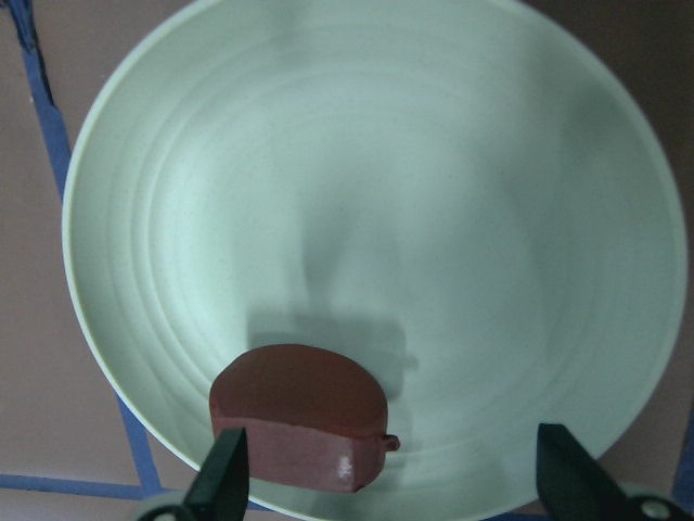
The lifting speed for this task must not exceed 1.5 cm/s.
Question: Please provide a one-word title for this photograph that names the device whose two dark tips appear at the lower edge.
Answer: Gripper

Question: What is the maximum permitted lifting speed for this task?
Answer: 1.5 cm/s

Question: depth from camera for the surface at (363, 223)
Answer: Roughly 16.8cm.

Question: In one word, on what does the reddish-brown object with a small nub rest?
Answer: Plate

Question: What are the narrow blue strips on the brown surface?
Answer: They are strips of tape.

